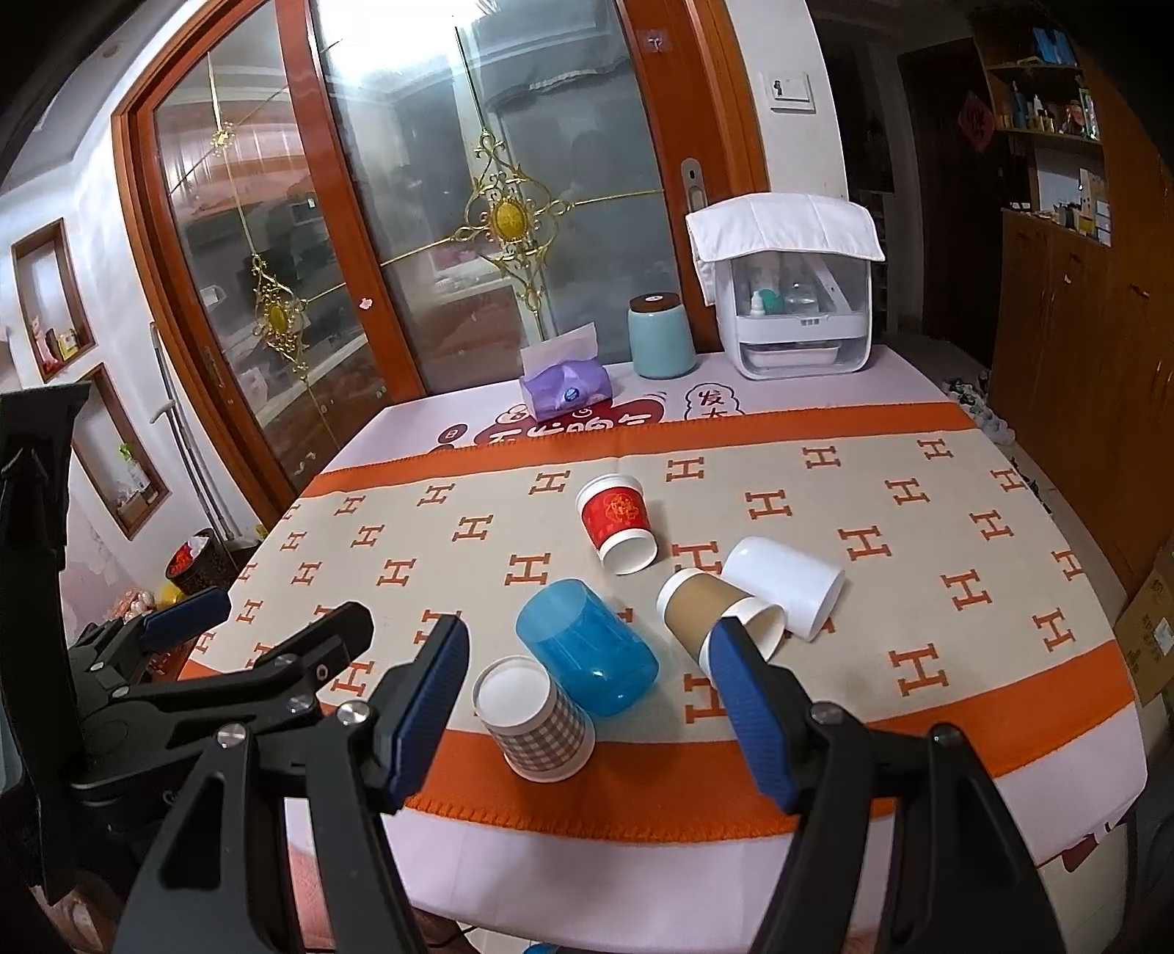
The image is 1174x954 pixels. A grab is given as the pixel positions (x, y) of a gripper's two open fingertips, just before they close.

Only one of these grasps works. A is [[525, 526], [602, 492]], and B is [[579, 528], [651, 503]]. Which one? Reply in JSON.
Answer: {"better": "B", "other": "slips"}

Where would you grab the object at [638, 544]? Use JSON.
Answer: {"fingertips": [[578, 539], [658, 513]]}

